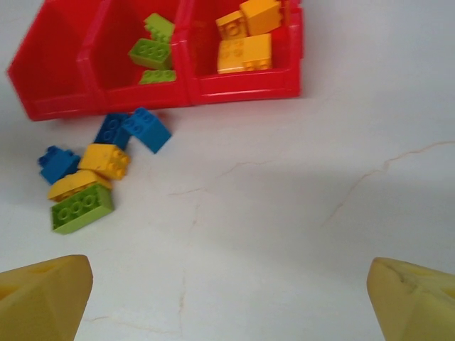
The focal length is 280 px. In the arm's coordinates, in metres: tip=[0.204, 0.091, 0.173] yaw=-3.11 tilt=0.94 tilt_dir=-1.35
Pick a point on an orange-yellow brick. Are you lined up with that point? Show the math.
Orange-yellow brick: at (103, 159)
Spot straight below the gripper: (278, 290)
Gap right in the picture ≈ -0.180 m
Gap up in the picture ≈ 0.135 m
Picture right, in the arm's axes = (cos(yaw), sin(yaw)) = (cos(-3.11), sin(-3.11)) = (-1.000, -0.032)
Picture up, in the arm's axes = (-sin(yaw), cos(yaw)) = (0.032, -1.000)
Move = gap right × picture right + gap up × picture up = -0.180 × (-1.000, -0.032) + 0.135 × (0.032, -1.000) = (0.184, -0.129) m
Goal = tip + move = (0.204, 0.091) + (0.184, -0.129) = (0.388, -0.038) m
Length of the move = √(0.184² + (-0.129)²) = 0.225 m
Lined up (within 0.02 m)? 0.225 ≥ 0.02, so no
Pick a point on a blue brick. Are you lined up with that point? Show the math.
Blue brick: at (144, 126)
Spot straight below the gripper: (278, 290)
Gap right in the picture ≈ -0.129 m
Gap up in the picture ≈ 0.165 m
Picture right, in the arm's axes = (cos(yaw), sin(yaw)) = (cos(-3.11), sin(-3.11)) = (-1.000, -0.032)
Picture up, in the arm's axes = (-sin(yaw), cos(yaw)) = (0.032, -1.000)
Move = gap right × picture right + gap up × picture up = -0.129 × (-1.000, -0.032) + 0.165 × (0.032, -1.000) = (0.134, -0.161) m
Goal = tip + move = (0.204, 0.091) + (0.134, -0.161) = (0.338, -0.070) m
Length of the move = √(0.134² + (-0.161)²) = 0.209 m
Lined up (within 0.02 m)? 0.209 ≥ 0.02, so no
